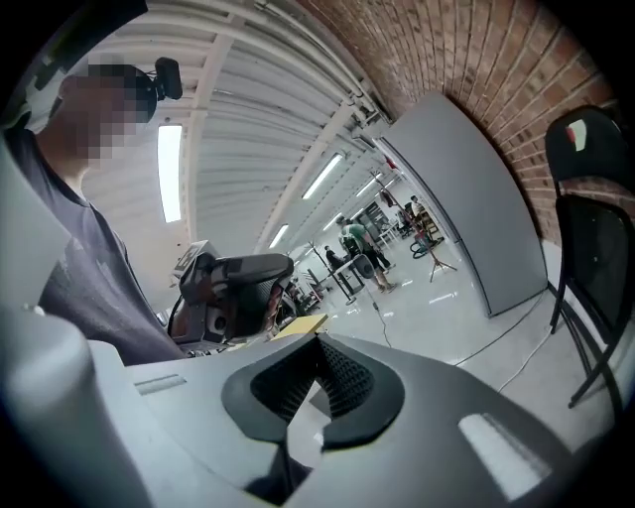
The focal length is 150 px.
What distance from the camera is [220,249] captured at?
2.937 m

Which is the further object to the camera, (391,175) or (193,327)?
(391,175)

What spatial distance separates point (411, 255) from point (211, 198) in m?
4.000

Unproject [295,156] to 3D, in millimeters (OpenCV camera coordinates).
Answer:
(-354, -1662, 2152)

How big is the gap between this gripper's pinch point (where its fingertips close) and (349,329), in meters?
2.246

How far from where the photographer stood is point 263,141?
1.605 meters

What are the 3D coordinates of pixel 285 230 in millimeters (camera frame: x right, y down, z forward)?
(-772, -675, 3576)

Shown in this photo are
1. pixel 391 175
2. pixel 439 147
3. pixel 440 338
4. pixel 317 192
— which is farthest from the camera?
pixel 391 175

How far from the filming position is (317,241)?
4.013m

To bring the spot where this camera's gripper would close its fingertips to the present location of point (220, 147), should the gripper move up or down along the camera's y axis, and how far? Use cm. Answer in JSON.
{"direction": "up", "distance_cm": 133.8}

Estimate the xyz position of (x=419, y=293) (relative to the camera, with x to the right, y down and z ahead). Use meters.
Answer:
(1.301, 0.444, 1.671)

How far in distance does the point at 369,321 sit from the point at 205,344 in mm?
2136

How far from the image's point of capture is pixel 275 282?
0.513 feet

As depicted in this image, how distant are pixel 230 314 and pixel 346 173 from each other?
12.372 feet

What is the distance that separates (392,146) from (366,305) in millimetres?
2358

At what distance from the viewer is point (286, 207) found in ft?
9.928

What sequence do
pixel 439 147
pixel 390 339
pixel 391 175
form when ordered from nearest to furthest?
pixel 439 147, pixel 390 339, pixel 391 175

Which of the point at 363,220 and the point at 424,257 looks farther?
the point at 363,220

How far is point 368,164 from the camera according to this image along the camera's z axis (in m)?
3.312

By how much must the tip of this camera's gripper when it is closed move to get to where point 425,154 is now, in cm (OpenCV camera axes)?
(60.8, -63.2, 52.1)

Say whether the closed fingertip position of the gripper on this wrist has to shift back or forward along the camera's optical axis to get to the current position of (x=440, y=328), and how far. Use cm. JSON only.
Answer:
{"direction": "forward", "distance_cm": 85.7}

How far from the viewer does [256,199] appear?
2.491 m

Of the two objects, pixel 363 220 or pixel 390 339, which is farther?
pixel 363 220

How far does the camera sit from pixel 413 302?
5.286 ft

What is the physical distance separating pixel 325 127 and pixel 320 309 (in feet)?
11.746

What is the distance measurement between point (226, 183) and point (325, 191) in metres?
2.158

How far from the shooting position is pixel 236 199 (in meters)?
2.192
